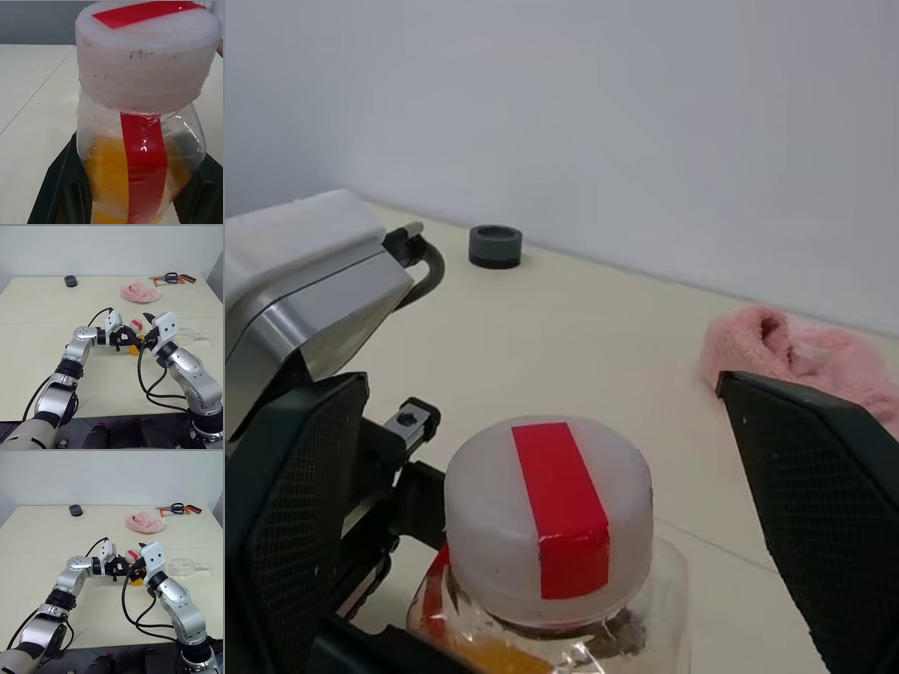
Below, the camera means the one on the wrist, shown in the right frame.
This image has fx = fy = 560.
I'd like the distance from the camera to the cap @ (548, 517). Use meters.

Around 0.094 meters.

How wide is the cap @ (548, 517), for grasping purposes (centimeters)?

Around 3.7 centimeters.

